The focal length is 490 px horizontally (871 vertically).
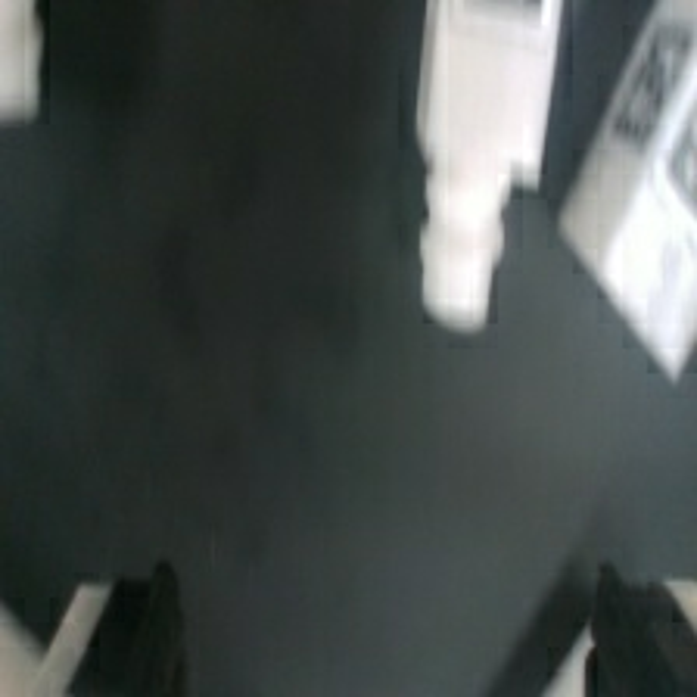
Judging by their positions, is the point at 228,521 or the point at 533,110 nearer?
the point at 533,110

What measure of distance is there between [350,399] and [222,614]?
0.240ft

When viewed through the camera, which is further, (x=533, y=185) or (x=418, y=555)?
(x=418, y=555)

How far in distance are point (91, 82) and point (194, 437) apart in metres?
0.075

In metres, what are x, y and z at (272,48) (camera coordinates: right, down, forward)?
(-0.025, -0.052, 0.154)

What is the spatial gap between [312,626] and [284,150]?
0.106m

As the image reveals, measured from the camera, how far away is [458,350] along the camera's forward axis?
17.3 cm

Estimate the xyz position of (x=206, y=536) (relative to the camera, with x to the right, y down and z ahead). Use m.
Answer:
(-0.056, 0.042, 0.189)

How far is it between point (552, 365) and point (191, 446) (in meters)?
0.131

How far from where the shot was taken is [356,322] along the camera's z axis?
0.171m

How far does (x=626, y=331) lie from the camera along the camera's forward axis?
17.0 centimetres

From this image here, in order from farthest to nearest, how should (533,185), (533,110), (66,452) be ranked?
1. (66,452)
2. (533,185)
3. (533,110)

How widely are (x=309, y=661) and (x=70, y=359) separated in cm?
11.1

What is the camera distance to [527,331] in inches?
6.73

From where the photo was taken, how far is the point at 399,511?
186 mm

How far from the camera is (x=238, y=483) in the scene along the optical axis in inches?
7.28

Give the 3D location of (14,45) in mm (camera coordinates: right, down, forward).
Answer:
(-96, -48, 139)

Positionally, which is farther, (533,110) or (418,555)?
(418,555)

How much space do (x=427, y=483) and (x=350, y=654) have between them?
0.053 m

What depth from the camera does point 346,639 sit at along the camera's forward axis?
0.197 m

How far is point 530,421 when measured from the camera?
0.178m

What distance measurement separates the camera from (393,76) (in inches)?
6.11

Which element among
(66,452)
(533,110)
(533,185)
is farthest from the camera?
(66,452)
